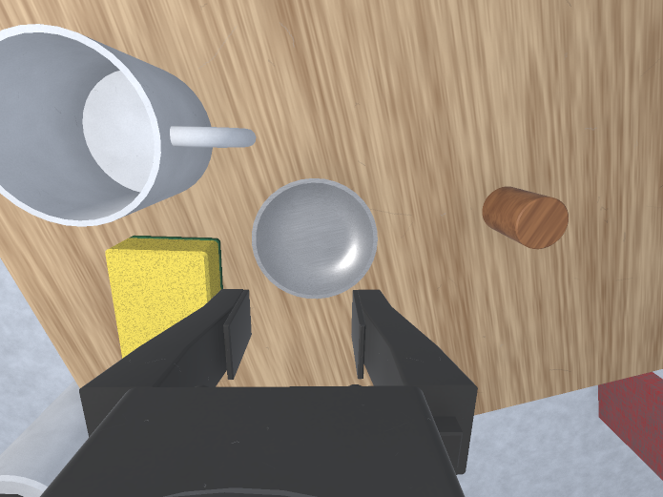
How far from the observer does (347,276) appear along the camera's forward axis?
0.26 m

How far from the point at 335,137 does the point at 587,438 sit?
2.04m

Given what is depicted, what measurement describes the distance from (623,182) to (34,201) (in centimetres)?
38.2

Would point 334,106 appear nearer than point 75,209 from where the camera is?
No

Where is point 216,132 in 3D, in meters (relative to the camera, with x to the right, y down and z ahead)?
(-0.057, -0.058, 0.171)

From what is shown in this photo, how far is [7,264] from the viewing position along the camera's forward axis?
0.26 metres

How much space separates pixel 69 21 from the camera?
21.5 cm

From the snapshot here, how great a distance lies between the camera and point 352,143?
244 mm

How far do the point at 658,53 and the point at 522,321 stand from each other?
0.709ft

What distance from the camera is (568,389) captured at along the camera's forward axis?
32.1cm

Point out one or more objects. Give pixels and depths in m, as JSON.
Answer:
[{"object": "sponge", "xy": [160, 283], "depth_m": 0.233}, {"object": "cylinder", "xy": [526, 217], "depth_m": 0.216}, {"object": "bowl", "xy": [314, 238], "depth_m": 0.261}, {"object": "mug", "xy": [93, 128], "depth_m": 0.230}]

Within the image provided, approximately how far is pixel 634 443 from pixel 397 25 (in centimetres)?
187.2

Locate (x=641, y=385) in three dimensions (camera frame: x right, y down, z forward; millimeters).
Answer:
(1134, 501, 1244)

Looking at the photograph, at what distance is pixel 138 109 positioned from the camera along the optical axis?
22.8 centimetres

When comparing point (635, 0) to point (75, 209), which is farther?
point (635, 0)

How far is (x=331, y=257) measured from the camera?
26.6 cm

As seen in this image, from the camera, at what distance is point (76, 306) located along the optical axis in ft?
0.90
